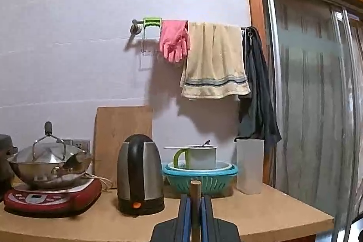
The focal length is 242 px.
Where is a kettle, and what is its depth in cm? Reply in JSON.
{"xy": [139, 174], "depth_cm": 66.3}
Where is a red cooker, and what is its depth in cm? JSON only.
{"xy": [54, 202], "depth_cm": 59.4}
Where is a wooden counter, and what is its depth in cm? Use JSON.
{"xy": [118, 227], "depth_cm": 57.8}
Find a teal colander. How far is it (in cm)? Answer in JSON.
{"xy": [200, 174], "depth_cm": 81.4}
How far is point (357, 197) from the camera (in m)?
1.635
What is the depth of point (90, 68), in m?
1.011
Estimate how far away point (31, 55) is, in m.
0.949
